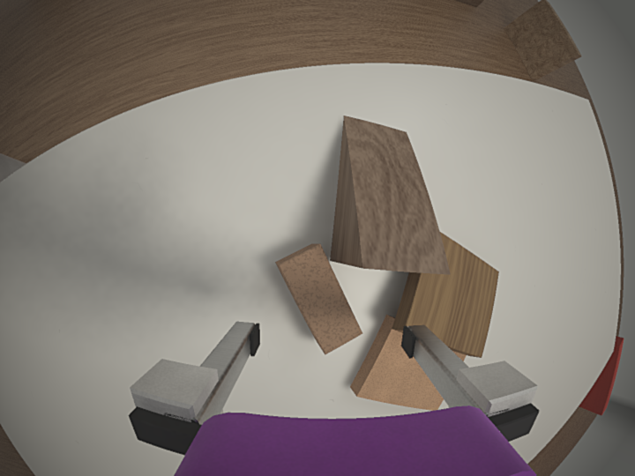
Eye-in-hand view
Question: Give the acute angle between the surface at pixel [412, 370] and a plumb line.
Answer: approximately 90°

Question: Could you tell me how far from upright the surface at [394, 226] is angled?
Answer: approximately 61°

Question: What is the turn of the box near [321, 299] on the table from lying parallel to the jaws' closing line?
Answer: approximately 62°

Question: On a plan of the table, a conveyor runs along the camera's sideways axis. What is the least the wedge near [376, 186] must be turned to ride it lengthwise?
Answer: approximately 84°

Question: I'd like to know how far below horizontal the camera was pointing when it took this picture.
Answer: approximately 77°

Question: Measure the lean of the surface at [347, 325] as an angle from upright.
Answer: approximately 90°

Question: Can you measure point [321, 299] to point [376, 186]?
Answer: approximately 83 mm

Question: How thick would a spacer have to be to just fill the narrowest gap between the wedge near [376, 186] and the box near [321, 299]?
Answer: approximately 7 mm

